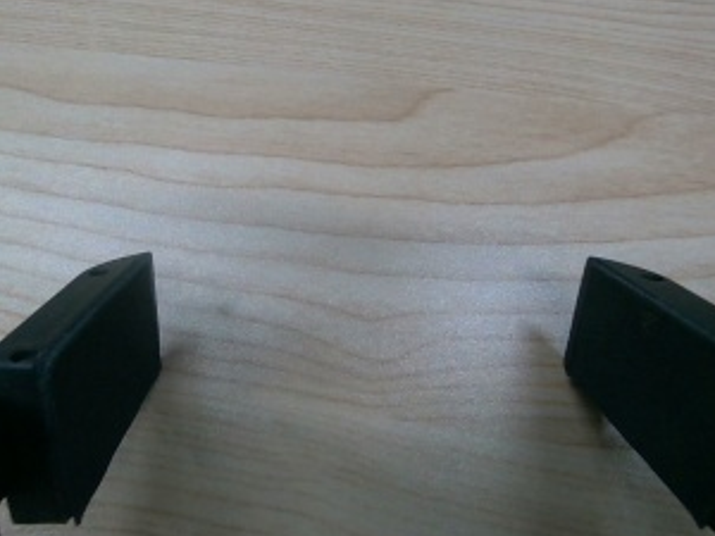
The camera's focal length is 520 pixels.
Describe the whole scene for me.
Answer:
The camera looks down at a pale surface with a wavy wood-grain pattern. A dark gripper finger comes in from each side, and there are no objects between them or elsewhere on the surface.
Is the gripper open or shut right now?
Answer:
The gripper is open.
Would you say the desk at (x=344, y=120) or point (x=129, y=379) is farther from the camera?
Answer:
The desk at (x=344, y=120)
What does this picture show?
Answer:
A bare, light wood-grain surface seen between two dark gripper fingers.
